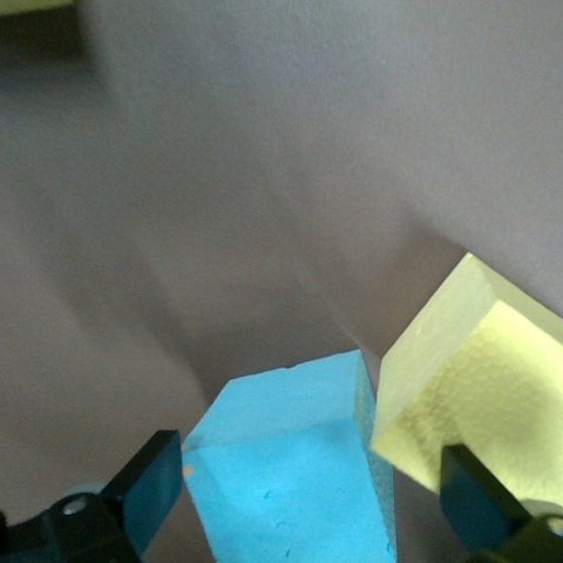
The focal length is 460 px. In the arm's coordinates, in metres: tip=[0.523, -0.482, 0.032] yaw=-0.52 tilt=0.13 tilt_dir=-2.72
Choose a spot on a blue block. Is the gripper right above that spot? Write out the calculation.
Blue block: pixel (287, 470)
Where the gripper would land: (315, 458)
Offset right in the picture ≈ -0.006 m
Offset up in the picture ≈ 0.006 m, ignoring height (the point only appears below the landing spot because of the viewpoint)
Picture right, in the arm's axes = (cos(yaw), sin(yaw)) = (cos(-0.52), sin(-0.52)) = (0.868, -0.497)
Picture up, in the arm's axes = (-sin(yaw), cos(yaw)) = (0.497, 0.868)
Move = offset right · picture right + offset up · picture up = -0.006 · (0.868, -0.497) + 0.006 · (0.497, 0.868) = (-0.002, 0.008) m
New position = tip + move = (0.523, -0.482) + (-0.002, 0.008) = (0.521, -0.474) m
Distance to move = √((-0.002)² + 0.008²) = 0.008 m
Lined up (within 0.02 m)? 0.008 < 0.02, so yes
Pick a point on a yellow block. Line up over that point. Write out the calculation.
Yellow block: pixel (516, 405)
Where the gripper would land: (315, 458)
Offset right in the picture ≈ 0.063 m
Offset up in the picture ≈ 0.033 m
Picture right, in the arm's axes = (cos(yaw), sin(yaw)) = (cos(-0.52), sin(-0.52)) = (0.868, -0.497)
Picture up, in the arm's axes = (-sin(yaw), cos(yaw)) = (0.497, 0.868)
Move = offset right · picture right + offset up · picture up = 0.063 · (0.868, -0.497) + 0.033 · (0.497, 0.868) = (0.071, -0.003) m
New position = tip + move = (0.523, -0.482) + (0.071, -0.003) = (0.594, -0.485) m
Distance to move = √(0.071² + (-0.003)²) = 0.071 m
Lined up to begin with (within 0.02 m)? 0.071 ≥ 0.02, so no
